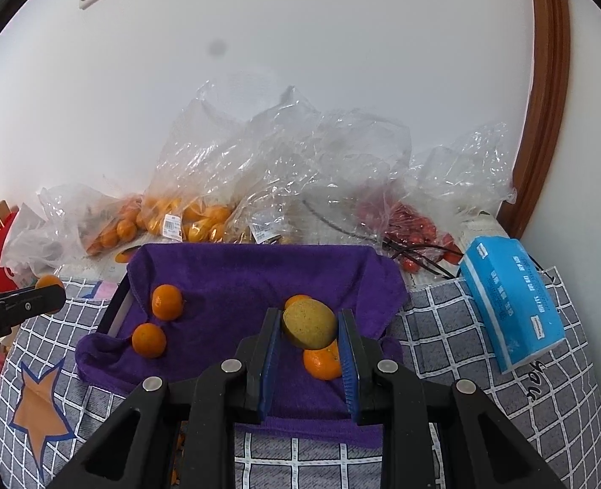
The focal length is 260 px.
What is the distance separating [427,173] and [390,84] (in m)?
0.151

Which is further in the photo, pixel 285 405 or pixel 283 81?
pixel 283 81

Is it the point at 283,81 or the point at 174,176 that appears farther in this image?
the point at 174,176

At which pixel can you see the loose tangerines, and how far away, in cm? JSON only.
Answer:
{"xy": [149, 340], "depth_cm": 23.1}

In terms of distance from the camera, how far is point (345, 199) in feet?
0.952

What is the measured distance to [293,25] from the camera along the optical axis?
27.6 centimetres

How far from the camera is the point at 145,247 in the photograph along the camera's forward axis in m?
0.336

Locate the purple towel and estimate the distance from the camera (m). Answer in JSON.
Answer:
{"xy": [262, 275], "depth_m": 0.323}

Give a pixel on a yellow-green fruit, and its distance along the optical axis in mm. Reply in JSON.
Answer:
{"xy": [310, 323], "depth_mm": 110}

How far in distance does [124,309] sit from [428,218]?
445 millimetres

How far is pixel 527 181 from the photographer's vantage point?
0.362 meters

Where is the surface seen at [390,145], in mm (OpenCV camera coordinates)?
(83, -92, 222)

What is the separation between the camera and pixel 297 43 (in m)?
0.295

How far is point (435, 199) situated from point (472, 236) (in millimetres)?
93

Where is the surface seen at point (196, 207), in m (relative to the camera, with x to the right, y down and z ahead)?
(-0.164, -0.059, 0.387)

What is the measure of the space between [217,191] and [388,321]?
0.298 meters

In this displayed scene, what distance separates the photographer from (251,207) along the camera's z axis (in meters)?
0.345

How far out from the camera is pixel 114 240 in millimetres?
394

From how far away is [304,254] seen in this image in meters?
0.316

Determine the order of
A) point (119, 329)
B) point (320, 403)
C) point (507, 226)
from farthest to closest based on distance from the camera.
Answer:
point (507, 226) > point (119, 329) > point (320, 403)
